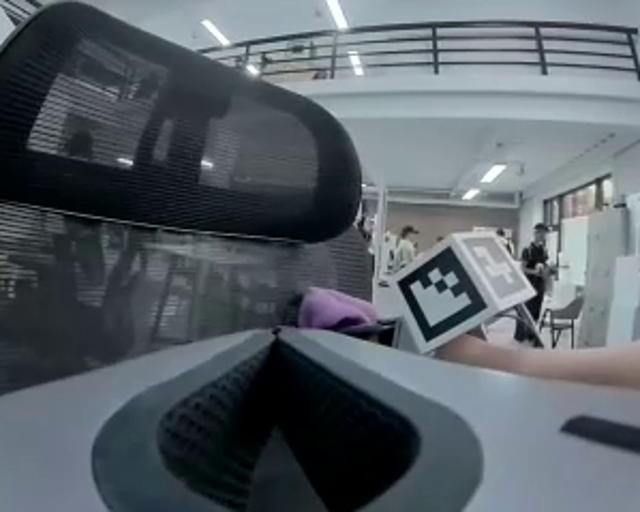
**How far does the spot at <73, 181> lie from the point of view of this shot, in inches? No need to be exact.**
7 in

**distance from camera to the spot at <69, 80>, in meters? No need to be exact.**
0.14 m

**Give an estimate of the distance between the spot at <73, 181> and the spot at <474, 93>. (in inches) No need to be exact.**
137 in

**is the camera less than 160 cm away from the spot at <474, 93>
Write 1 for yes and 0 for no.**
0

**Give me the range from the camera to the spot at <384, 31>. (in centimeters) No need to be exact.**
320 cm

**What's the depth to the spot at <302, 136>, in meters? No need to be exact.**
0.29 m

